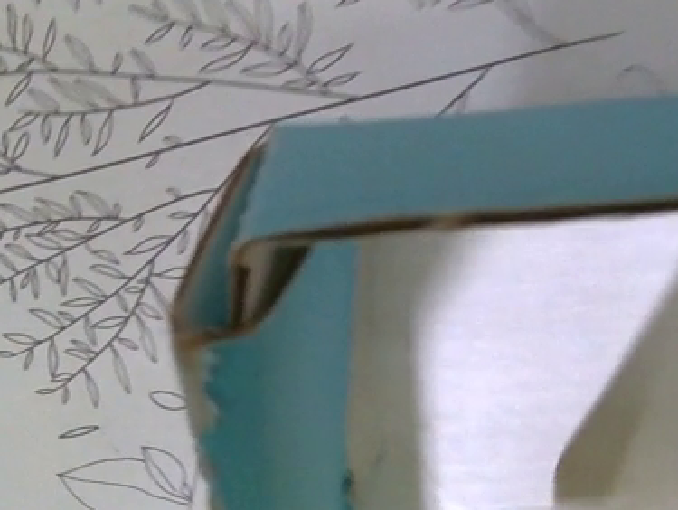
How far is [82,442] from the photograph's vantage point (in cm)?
13.6

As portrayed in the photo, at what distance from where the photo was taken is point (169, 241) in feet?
0.441

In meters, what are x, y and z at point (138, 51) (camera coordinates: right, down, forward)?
(-0.036, -0.037, 0.134)

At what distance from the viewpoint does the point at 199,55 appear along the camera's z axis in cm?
13.4

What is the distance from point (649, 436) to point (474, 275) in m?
0.045

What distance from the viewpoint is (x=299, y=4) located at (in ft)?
0.434

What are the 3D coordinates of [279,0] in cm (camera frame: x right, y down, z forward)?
(-1.1, -4.5, 13.2)

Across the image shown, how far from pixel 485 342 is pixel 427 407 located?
0.016 meters

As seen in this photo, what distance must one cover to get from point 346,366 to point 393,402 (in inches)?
0.45

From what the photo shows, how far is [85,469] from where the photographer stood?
13.7 centimetres

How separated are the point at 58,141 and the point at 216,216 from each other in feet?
0.109

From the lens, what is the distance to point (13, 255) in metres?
0.137

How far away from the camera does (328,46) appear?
13.2 centimetres

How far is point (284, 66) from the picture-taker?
5.22 inches

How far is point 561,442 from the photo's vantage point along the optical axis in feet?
0.414

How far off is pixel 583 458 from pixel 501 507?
0.018 meters

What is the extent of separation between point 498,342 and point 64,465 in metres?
0.087

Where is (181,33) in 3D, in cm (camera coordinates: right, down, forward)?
(-2.8, -4.0, 13.4)
